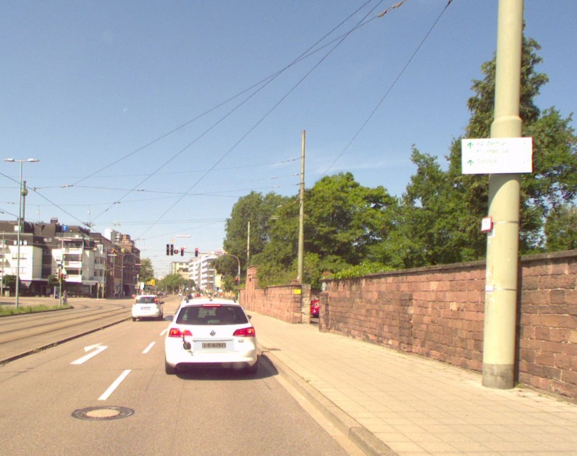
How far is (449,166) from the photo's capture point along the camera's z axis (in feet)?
28.5

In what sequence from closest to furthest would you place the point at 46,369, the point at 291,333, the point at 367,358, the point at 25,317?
the point at 46,369 → the point at 367,358 → the point at 291,333 → the point at 25,317

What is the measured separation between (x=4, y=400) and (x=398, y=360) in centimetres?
765

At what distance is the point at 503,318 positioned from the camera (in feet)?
28.4

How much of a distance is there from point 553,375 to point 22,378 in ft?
27.8

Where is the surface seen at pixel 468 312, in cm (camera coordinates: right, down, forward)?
(281, 139, 865)

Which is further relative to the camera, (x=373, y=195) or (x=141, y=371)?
(x=373, y=195)

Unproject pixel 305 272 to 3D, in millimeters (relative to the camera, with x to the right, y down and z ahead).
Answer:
(793, 2892, 32743)

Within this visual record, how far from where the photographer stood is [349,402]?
6.43m

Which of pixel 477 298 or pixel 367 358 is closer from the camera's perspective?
pixel 477 298

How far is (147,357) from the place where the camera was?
1148 centimetres

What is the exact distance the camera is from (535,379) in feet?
25.4

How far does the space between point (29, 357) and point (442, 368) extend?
9343 millimetres

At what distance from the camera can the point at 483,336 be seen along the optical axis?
852cm

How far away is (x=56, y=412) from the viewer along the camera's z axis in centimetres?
578

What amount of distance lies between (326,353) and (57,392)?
21.1ft

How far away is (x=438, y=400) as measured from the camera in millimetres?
6789

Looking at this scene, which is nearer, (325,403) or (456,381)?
(325,403)

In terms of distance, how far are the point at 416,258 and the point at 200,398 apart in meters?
40.2

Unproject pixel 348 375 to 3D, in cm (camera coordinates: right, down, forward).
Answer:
(95, 247, 855)

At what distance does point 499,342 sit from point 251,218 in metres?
51.6

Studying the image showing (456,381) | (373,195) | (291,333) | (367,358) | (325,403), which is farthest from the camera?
(373,195)

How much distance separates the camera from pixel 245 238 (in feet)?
209
